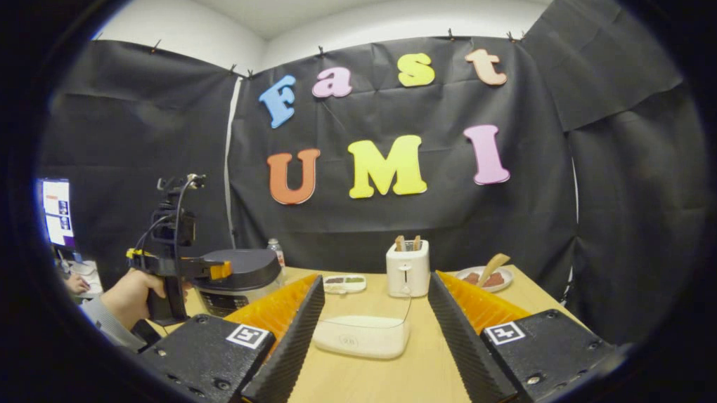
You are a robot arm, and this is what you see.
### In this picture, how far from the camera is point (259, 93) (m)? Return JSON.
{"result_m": 1.254}

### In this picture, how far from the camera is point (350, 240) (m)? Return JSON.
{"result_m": 1.059}

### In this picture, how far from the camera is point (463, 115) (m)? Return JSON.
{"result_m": 0.921}

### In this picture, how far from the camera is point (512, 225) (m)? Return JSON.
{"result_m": 0.832}

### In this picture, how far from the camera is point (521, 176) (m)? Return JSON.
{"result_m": 0.820}

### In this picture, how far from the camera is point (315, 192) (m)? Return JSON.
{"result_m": 1.117}

